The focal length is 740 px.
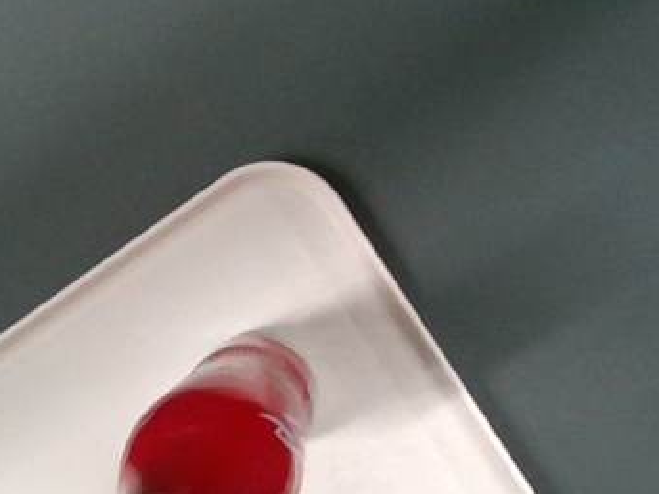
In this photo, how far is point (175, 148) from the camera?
308mm

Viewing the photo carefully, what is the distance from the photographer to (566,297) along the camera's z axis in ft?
1.00

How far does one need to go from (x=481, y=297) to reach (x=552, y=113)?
0.252ft

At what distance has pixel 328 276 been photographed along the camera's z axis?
1.007 feet

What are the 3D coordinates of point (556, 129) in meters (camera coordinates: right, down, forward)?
(0.088, -0.046, 0.303)

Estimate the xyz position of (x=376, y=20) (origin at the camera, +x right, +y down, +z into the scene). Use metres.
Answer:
(0.018, -0.091, 0.305)

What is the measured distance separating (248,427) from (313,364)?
4.88 inches

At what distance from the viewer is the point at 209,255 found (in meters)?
0.31

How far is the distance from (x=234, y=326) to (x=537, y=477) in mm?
138

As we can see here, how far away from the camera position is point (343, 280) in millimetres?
307

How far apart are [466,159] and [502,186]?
1.8 cm

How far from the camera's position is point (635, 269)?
0.30 meters

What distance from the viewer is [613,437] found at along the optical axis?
11.99 inches

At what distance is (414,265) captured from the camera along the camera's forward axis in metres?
0.31

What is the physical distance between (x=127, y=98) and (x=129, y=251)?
0.07 metres

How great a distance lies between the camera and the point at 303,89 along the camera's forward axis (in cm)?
30.6

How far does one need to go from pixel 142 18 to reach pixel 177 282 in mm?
112

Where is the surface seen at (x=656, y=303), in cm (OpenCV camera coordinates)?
(12.7, 2.3, 30.3)
